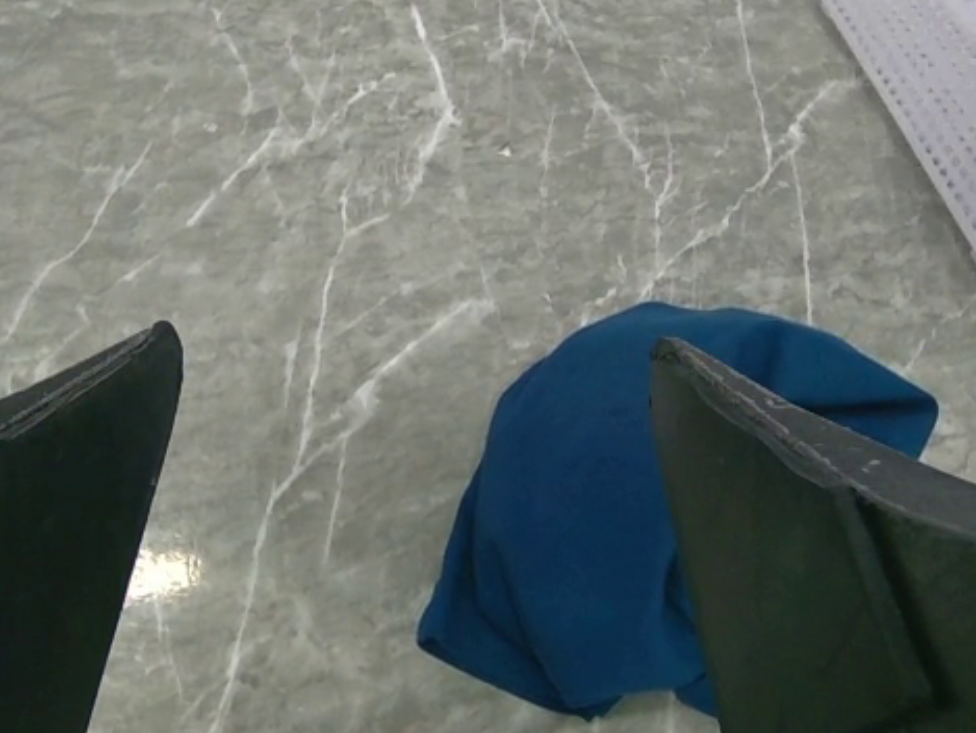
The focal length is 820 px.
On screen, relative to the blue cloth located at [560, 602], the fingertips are higher.
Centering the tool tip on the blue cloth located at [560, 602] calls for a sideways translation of 5.2 cm to the right.
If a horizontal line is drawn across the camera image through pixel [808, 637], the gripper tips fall above it.
